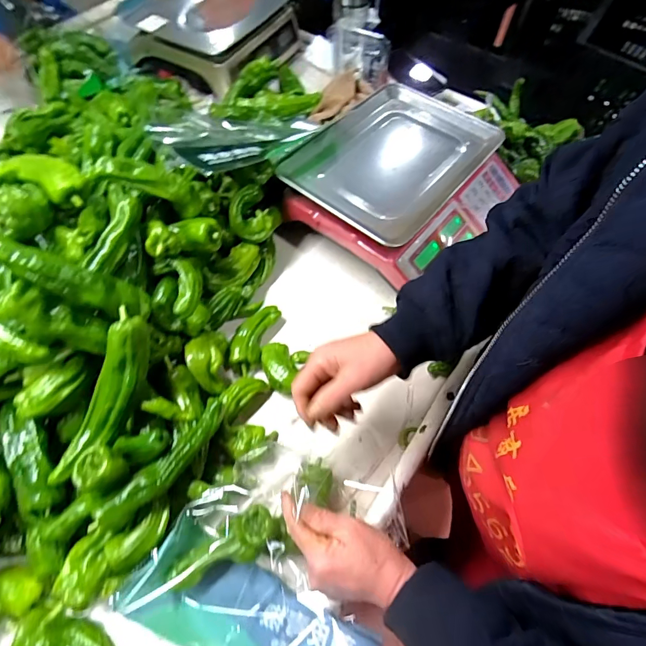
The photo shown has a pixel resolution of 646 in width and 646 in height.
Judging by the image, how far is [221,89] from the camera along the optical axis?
0.861 metres

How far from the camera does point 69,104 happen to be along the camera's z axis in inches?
30.65

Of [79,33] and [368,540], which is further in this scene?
[79,33]

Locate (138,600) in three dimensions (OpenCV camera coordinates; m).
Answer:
(-0.171, 0.257, 0.385)

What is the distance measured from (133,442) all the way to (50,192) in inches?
12.27

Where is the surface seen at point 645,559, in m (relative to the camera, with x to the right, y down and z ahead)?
(0.150, 0.110, 0.189)

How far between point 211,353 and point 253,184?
254 mm

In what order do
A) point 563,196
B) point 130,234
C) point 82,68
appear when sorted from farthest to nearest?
point 82,68 > point 130,234 > point 563,196

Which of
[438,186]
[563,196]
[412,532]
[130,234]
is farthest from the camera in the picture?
[412,532]

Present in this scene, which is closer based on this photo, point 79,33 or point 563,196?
point 563,196

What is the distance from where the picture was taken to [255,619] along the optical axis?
40.9cm

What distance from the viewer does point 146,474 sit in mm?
419

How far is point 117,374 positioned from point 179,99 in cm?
65.4

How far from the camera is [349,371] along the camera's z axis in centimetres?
39.3

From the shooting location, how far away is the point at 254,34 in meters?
0.834

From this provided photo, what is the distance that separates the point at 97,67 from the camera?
0.854 metres

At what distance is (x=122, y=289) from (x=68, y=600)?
30.9cm

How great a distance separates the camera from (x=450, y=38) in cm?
115.3

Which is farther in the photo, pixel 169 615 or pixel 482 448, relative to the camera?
pixel 169 615

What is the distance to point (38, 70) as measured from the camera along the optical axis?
0.814 metres

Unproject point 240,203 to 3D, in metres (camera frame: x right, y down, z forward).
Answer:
(-0.118, -0.172, 0.589)

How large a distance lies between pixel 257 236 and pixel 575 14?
1.135 metres

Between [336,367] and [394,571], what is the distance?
191 mm
